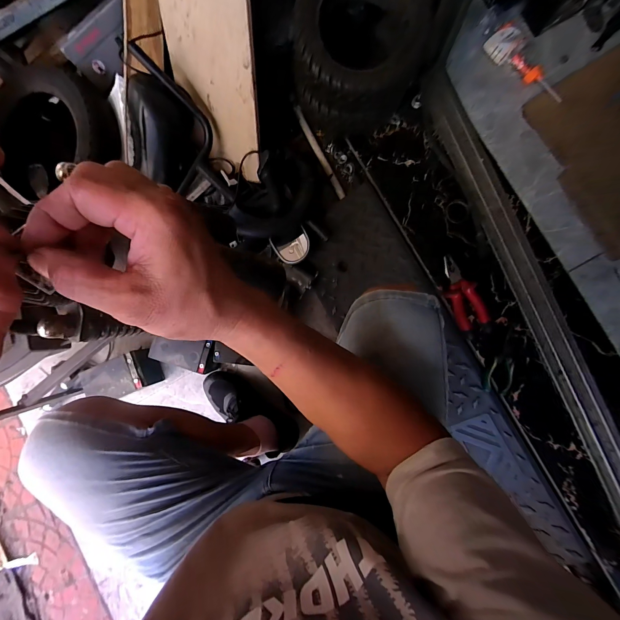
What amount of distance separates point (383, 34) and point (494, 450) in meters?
0.97

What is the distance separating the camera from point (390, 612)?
0.691 ft

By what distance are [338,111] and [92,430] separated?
73.0cm

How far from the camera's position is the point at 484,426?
2.236ft

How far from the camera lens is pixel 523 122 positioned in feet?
2.29

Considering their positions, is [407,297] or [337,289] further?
[337,289]

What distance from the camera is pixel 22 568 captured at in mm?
866

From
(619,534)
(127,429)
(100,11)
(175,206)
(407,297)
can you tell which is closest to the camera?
(175,206)

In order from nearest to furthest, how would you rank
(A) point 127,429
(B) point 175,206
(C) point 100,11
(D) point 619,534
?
(B) point 175,206 → (A) point 127,429 → (D) point 619,534 → (C) point 100,11

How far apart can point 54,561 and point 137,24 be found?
1439mm

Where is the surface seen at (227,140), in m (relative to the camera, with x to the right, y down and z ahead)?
(-0.203, -0.418, 0.716)

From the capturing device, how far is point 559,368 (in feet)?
2.14

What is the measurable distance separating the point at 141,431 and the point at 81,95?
72.9 cm

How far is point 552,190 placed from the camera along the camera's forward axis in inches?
26.77

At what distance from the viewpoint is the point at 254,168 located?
2.371 ft

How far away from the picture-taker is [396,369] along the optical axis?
0.32 metres

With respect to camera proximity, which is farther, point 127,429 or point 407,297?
point 127,429

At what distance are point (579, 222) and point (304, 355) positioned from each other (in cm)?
81.6

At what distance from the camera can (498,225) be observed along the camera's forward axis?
0.70 meters

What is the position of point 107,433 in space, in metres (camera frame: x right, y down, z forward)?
(-0.274, 0.167, 0.393)

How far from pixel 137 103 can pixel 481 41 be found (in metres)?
0.80

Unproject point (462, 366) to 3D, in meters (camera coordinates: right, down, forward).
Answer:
(0.363, 0.135, 0.690)

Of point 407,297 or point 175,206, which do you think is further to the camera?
point 407,297
